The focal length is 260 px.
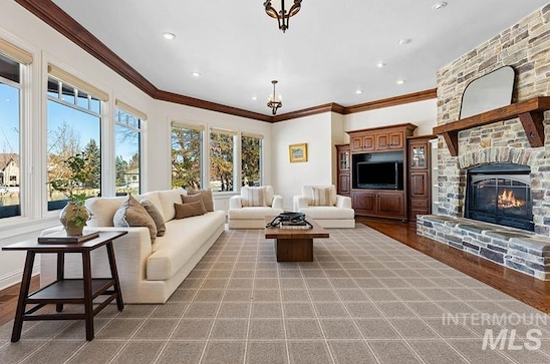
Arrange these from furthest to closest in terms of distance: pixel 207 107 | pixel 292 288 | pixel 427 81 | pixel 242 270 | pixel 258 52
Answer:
pixel 207 107 > pixel 427 81 > pixel 258 52 > pixel 242 270 > pixel 292 288

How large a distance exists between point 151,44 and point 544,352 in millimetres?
4966

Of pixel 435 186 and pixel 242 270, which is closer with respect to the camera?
pixel 242 270

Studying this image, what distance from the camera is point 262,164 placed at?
797 centimetres

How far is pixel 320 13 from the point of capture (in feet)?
9.91

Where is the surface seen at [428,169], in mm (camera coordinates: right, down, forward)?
(3235, -262, 5658)

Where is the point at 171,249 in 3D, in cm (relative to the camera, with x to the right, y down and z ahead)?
(-97, 62, 245)

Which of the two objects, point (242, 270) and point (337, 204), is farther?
point (337, 204)

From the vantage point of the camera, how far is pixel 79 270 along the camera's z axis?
228 centimetres

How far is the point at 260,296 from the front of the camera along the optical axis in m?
2.42

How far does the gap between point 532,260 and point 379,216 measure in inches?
135

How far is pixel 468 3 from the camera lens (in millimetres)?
2883

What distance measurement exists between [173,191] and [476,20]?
482 centimetres

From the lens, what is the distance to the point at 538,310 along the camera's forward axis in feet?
7.11

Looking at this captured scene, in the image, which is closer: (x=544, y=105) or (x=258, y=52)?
(x=544, y=105)

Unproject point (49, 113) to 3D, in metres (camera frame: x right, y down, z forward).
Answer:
(-2.75, -0.84, 3.13)

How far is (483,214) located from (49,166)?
5.90 m

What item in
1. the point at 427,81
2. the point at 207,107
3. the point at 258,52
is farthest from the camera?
the point at 207,107

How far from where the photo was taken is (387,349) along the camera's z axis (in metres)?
1.69

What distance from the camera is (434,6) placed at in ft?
9.61

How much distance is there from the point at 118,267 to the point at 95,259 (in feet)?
0.72

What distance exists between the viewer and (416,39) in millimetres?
3672

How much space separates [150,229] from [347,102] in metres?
5.82
